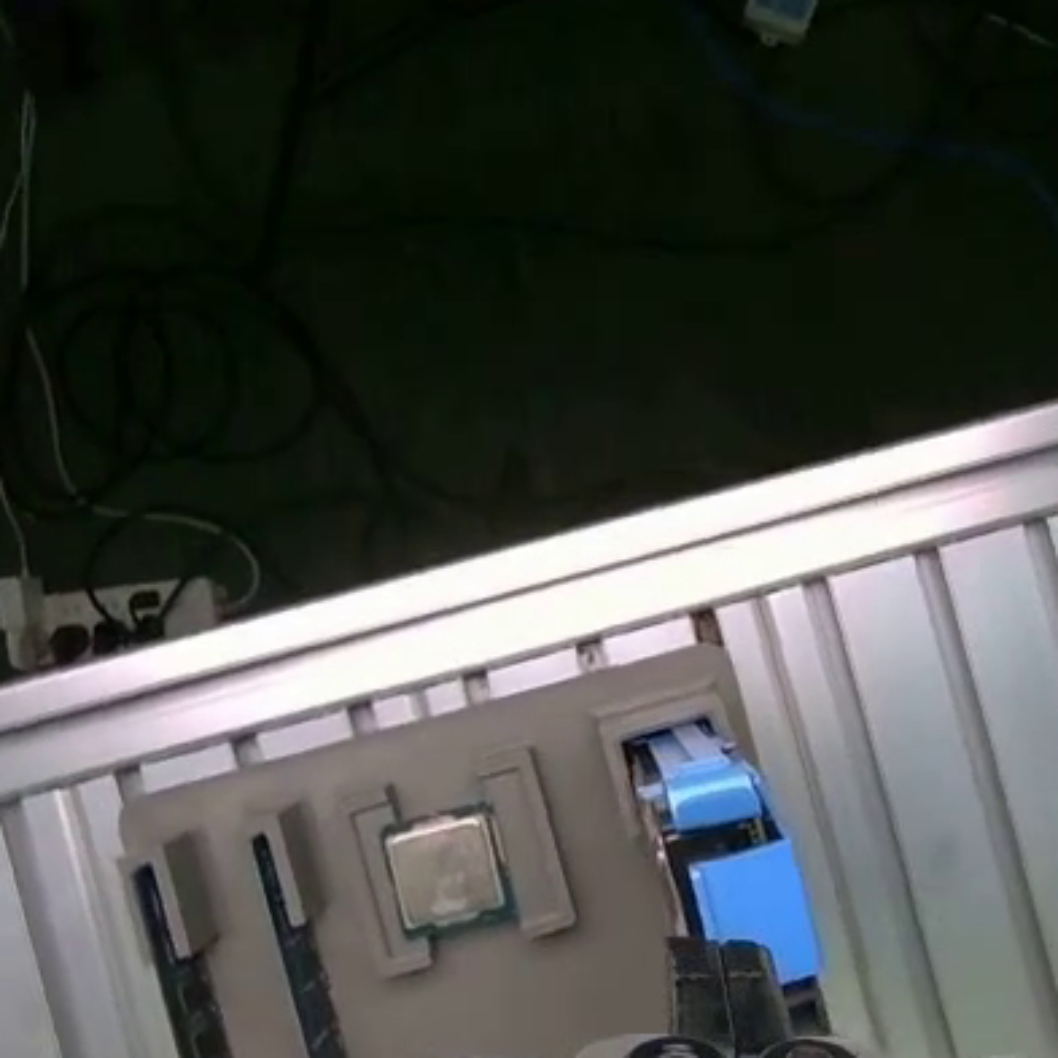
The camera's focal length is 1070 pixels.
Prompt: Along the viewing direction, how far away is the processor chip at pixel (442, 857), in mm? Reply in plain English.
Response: The processor chip at pixel (442, 857) has a depth from the camera of 336 millimetres.

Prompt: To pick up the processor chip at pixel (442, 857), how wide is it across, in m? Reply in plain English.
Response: The processor chip at pixel (442, 857) has a width of 0.034 metres.

